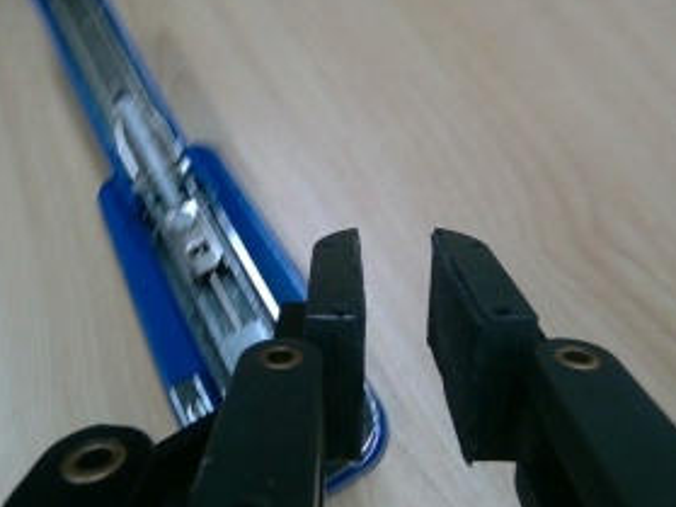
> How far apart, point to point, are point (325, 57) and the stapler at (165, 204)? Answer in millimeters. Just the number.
116
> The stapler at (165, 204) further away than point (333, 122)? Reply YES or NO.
NO.
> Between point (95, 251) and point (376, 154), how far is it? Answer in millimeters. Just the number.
116
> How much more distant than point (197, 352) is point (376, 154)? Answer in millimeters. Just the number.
54
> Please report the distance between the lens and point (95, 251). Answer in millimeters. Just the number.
196
